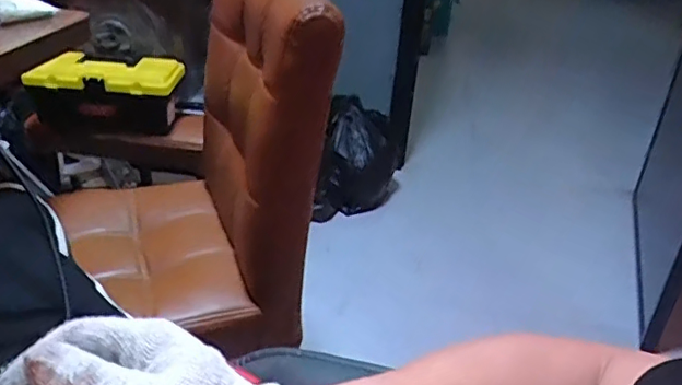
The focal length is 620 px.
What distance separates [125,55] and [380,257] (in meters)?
1.056

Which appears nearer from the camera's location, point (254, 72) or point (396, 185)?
point (254, 72)

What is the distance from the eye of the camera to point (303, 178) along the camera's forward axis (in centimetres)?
75.4

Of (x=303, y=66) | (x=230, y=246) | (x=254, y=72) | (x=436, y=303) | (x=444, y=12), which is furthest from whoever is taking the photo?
(x=444, y=12)

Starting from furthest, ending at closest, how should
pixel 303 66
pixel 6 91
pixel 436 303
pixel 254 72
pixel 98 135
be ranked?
pixel 436 303 > pixel 6 91 > pixel 98 135 > pixel 254 72 > pixel 303 66

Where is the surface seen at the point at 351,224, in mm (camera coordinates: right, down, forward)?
(32, 99, 1890)

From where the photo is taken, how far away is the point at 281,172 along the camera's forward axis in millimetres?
742

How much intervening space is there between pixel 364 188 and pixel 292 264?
1092 mm

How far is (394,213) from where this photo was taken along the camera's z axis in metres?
2.044

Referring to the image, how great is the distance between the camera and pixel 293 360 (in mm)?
592

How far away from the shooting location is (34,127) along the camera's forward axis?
127.0 centimetres

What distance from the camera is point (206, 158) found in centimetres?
106.8

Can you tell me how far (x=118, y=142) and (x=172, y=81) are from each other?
18.1 cm

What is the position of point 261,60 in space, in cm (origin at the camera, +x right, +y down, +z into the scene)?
(-10.3, -17.1, 80.3)

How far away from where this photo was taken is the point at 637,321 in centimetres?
180.3

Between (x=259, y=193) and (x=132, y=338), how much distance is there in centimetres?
45.2

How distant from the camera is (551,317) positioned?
5.973ft

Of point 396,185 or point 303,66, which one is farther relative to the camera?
point 396,185

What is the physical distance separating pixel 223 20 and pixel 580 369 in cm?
73.9

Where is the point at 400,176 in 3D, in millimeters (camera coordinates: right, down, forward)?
(198, -53, 2049)

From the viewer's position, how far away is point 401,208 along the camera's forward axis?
203.8 cm

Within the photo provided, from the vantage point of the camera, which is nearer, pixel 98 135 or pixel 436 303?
pixel 98 135

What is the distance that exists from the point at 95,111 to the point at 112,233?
0.358 metres
